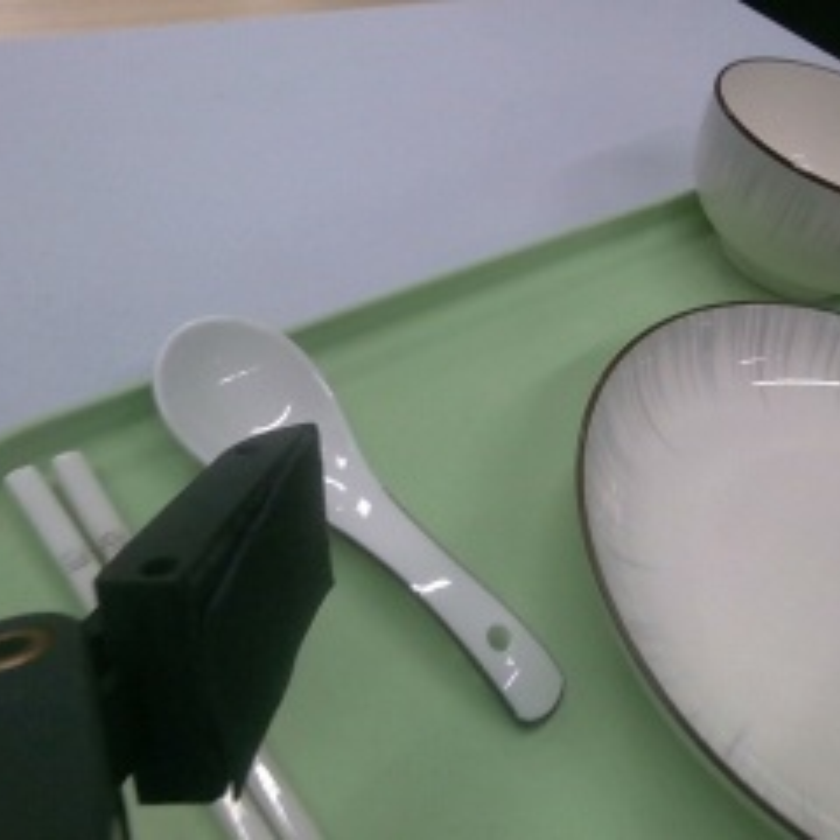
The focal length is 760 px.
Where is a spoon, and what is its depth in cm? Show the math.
Position in the image: (236, 379)
Edges: (176, 330), (552, 706)
Apparent size = √((552 - 176)² + (706 - 330)²) = 532 px
Actual size ≈ 13.4 cm
Distance = focal length · actual size / apparent size = 760 · 13.4 / 532 = 19.1 cm
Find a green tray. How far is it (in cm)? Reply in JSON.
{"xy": [463, 362], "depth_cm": 24.5}
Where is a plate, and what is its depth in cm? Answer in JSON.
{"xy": [736, 400], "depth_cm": 25.7}
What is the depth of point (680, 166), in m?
0.383
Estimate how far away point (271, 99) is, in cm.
32.9
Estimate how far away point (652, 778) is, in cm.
17.3
